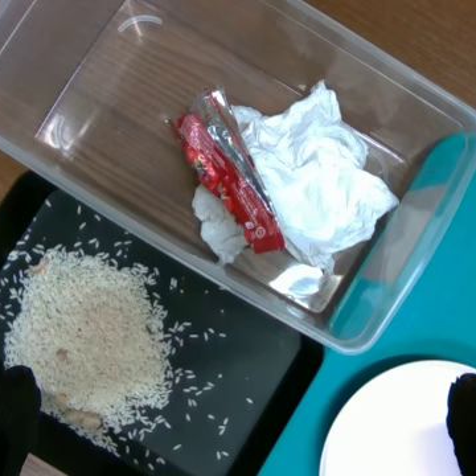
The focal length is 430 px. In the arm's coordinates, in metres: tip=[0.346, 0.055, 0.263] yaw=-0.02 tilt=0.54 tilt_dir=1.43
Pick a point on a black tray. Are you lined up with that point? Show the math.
Black tray: at (266, 358)
Going straight down, the gripper lands at: (221, 304)
Error right in the picture ≈ 0.039 m
Error up in the picture ≈ -0.045 m
Picture right, in the arm's axes = (cos(yaw), sin(yaw)) = (cos(-0.02), sin(-0.02)) = (1.000, -0.020)
Picture up, in the arm's axes = (-sin(yaw), cos(yaw)) = (0.020, 1.000)
Move = error right × picture right + error up × picture up = 0.039 × (1.000, -0.020) + (-0.045) × (0.020, 1.000) = (0.038, -0.046) m
Target = tip + move = (0.346, 0.055) + (0.038, -0.046) = (0.384, 0.009) m
Distance to move = √(0.038² + (-0.046)²) = 0.060 m
Lined up (within 0.02 m)? 0.060 ≥ 0.02, so no
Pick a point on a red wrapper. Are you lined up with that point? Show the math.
Red wrapper: at (216, 154)
Going straight down, the gripper lands at: (221, 304)
Error right in the picture ≈ -0.007 m
Error up in the picture ≈ 0.116 m
Picture right, in the arm's axes = (cos(yaw), sin(yaw)) = (cos(-0.02), sin(-0.02)) = (1.000, -0.020)
Picture up, in the arm's axes = (-sin(yaw), cos(yaw)) = (0.020, 1.000)
Move = error right × picture right + error up × picture up = -0.007 × (1.000, -0.020) + 0.116 × (0.020, 1.000) = (-0.005, 0.116) m
Target = tip + move = (0.346, 0.055) + (-0.005, 0.116) = (0.341, 0.171) m
Distance to move = √((-0.005)² + 0.116²) = 0.116 m
Lined up (within 0.02 m)? 0.116 ≥ 0.02, so no
